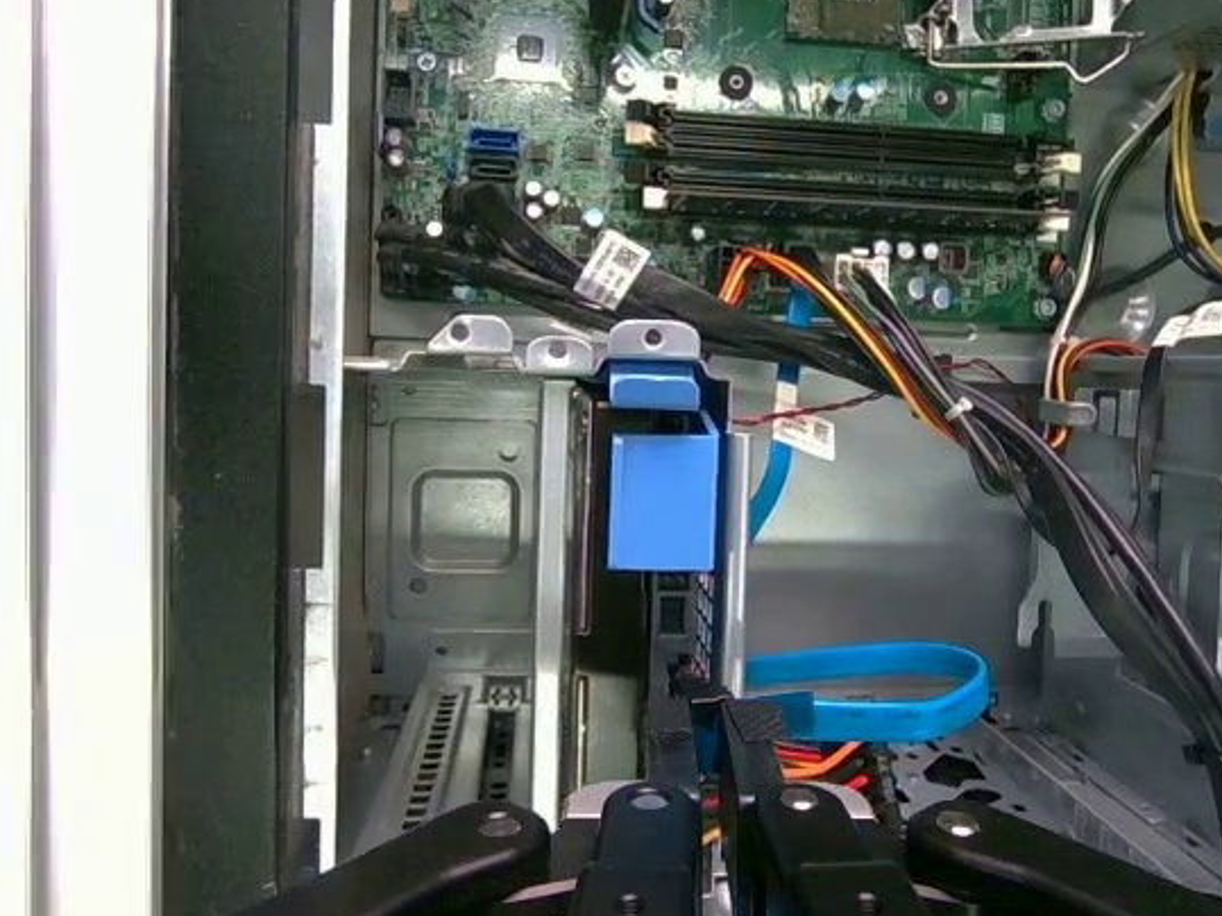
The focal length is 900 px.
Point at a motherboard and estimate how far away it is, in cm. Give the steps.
Pixel: (663, 37)
Opposite edges: (382, 69), (1069, 84)
Apparent size = sqrt((1069 - 382)**2 + (84 - 69)**2) = 687 px
Actual size ~ 24.5 cm
Depth = focal length * actual size / apparent size = 900 * 24.5 / 687 = 32.1 cm
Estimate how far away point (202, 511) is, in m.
0.15
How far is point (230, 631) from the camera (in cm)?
14.9
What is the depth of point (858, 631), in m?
0.35
